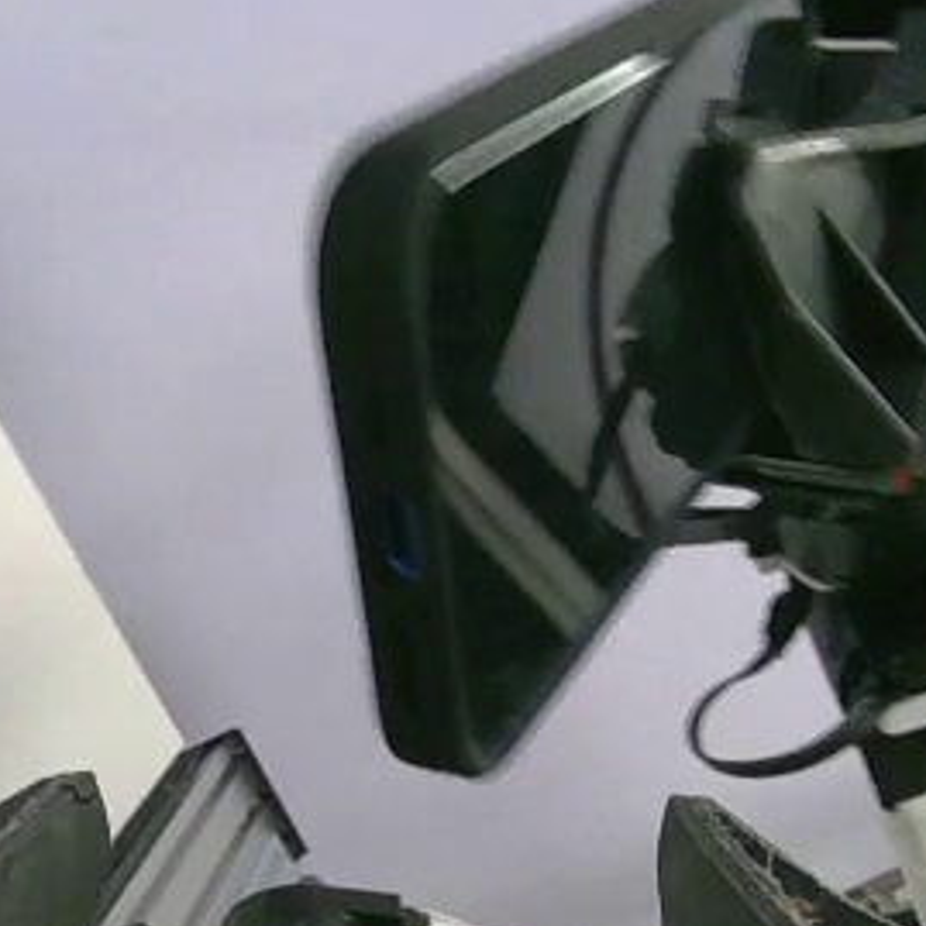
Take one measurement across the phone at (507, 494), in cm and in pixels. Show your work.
Real size ~ 8.6 cm
Edge pixels: (466, 771), (576, 36)
Apparent size = sqrt((576 - 466)**2 + (771 - 36)**2) = 743 px
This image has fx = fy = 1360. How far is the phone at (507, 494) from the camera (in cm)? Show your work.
Depth = focal length * real size / apparent size = 1360 * 8.6 / 743 = 15.7 cm
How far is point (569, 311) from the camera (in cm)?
15.6
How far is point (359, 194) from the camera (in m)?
0.125
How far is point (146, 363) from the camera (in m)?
0.766
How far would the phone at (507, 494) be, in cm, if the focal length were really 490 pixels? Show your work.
Depth = focal length * real size / apparent size = 490 * 8.6 / 743 = 5.7 cm
